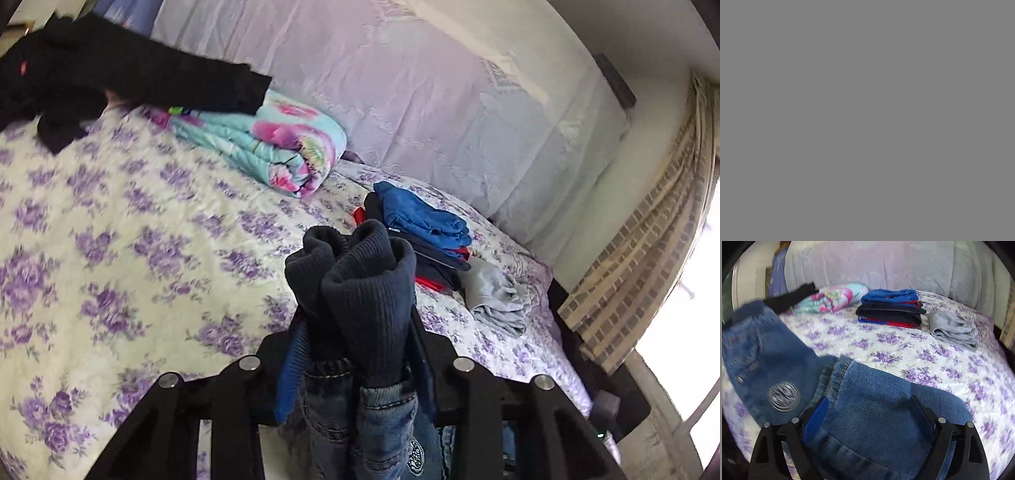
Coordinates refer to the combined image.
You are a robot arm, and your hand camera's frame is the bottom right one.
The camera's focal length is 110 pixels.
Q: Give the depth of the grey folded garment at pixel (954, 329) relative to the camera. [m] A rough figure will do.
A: 0.30 m
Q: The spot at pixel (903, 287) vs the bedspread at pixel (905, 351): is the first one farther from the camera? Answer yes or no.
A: yes
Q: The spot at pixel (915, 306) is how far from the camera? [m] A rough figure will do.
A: 0.34 m
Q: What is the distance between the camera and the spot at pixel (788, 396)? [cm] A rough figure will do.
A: 13 cm
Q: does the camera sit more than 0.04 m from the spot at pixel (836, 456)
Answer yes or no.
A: yes
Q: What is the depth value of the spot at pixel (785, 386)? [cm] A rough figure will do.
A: 14 cm
